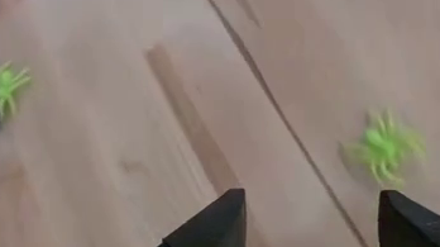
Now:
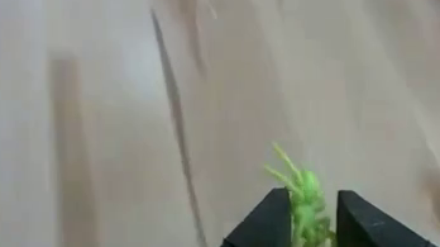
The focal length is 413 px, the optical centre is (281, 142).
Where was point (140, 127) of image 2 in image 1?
[231, 85]
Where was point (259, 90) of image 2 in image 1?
[309, 24]
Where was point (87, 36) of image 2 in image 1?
[163, 27]
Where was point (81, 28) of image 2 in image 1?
[156, 23]
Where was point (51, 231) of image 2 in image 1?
[201, 176]
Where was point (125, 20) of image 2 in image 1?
[185, 4]
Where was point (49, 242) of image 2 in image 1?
[204, 183]
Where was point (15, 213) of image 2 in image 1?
[173, 172]
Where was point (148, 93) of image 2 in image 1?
[226, 56]
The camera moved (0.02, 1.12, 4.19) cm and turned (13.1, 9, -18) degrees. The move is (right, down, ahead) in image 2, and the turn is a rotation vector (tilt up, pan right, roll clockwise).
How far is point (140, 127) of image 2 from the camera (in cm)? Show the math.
Match in image 1: (231, 85)
Lens distortion: small
With the camera's turn undone = (231, 85) rotated by (-13.1, -9, 18) degrees = (171, 155)
Disparity in x = 171 - 140 = 31 px
Pixels from centre = 171 - 281 = -110 px
Depth = (focal length · move right - pixels from centre · move ahead) / disparity = (413 · 0.02 - (-110) · 4.19) / 31 = (8.26 - (-460.9)) / 31 = 469.16 / 31 = 15.1 cm
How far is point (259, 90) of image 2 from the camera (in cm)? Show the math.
Match in image 1: (309, 24)
Lens distortion: small
With the camera's turn undone = (309, 24) rotated by (-13.1, -9, 18) degrees = (264, 124)
Disparity in y = 124 - 90 = 34 px
Pixels from centre = 124 - 142 = -18 px
Depth = (focal length · move down - pixels from centre · move ahead) / disparity = (413 · 1.12 - (-18) · 4.19) / 34 = (462.56 - (-75.42)) / 34 = 537.98 / 34 = 15.8 cm
